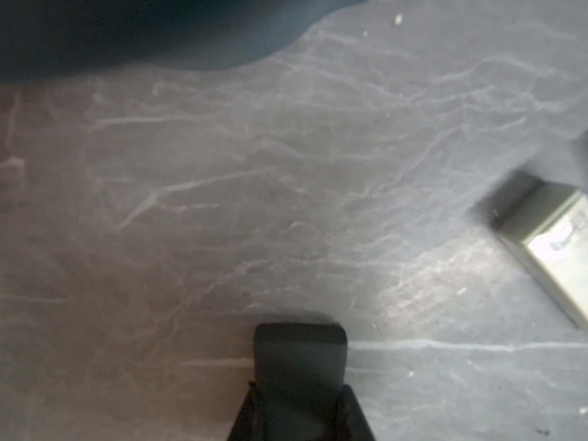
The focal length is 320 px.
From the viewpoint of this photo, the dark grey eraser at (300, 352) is 85 millimetres away.
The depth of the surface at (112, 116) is 80 millimetres.
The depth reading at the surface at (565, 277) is 76 millimetres.
